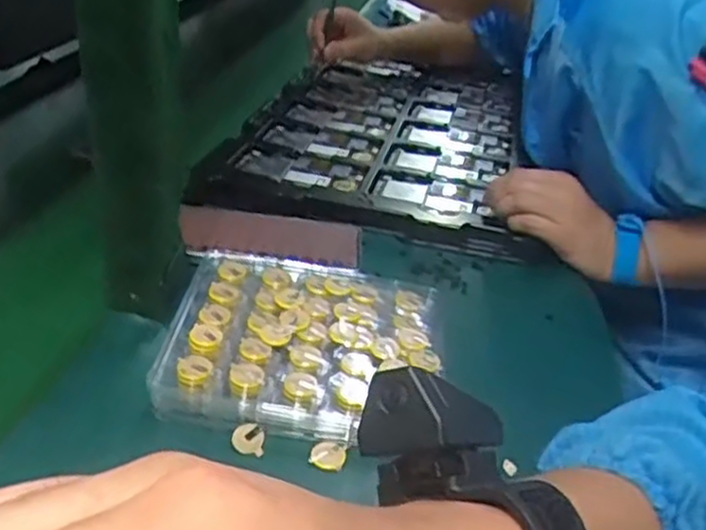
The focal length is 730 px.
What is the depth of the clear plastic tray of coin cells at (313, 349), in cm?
47.6
